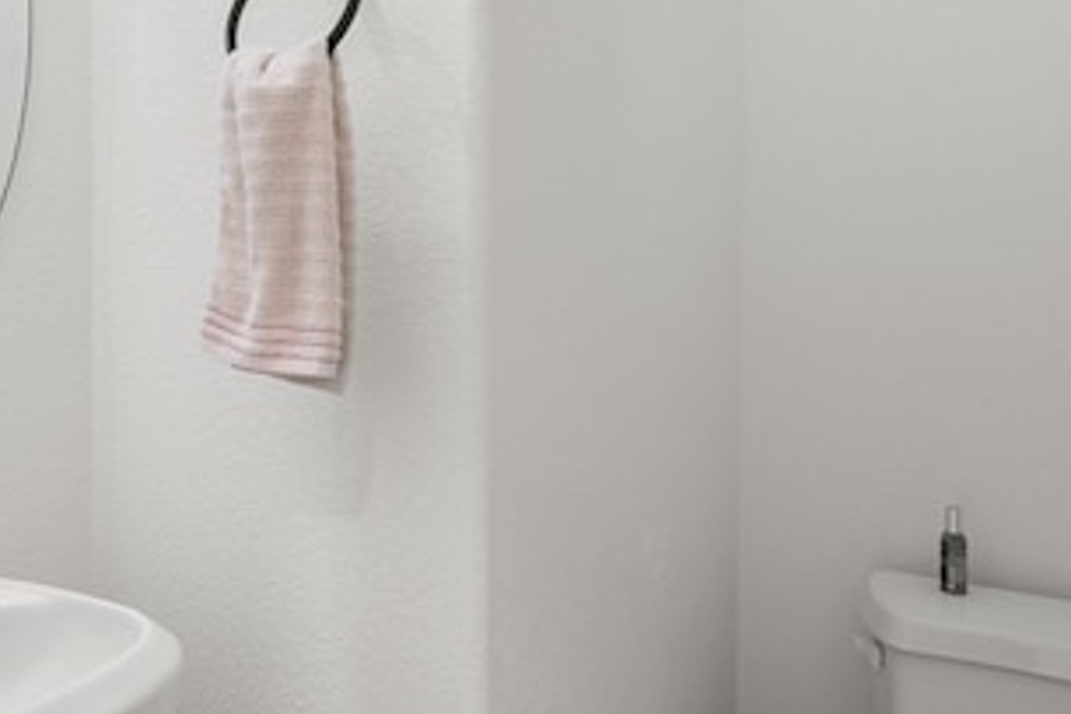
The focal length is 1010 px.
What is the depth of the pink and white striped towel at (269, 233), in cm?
91.7
